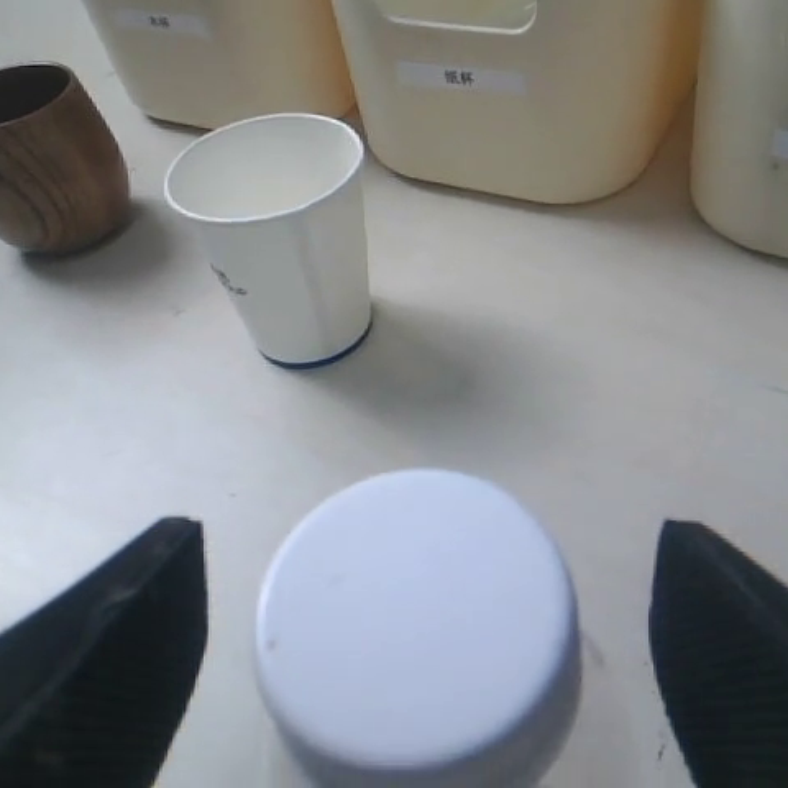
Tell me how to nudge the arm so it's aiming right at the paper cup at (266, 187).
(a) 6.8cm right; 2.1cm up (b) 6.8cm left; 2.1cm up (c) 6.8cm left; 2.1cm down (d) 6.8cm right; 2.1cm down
(b)
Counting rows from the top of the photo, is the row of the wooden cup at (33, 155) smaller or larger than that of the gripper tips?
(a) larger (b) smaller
(b)
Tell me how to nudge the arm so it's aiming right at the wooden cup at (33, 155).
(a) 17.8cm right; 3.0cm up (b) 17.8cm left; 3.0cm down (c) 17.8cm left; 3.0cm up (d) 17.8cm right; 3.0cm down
(c)
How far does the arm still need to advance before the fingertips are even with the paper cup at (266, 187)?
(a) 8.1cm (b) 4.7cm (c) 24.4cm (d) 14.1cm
(c)
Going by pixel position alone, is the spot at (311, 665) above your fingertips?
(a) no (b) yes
(a)
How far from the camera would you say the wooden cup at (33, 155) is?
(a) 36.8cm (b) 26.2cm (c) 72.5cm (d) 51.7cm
(a)
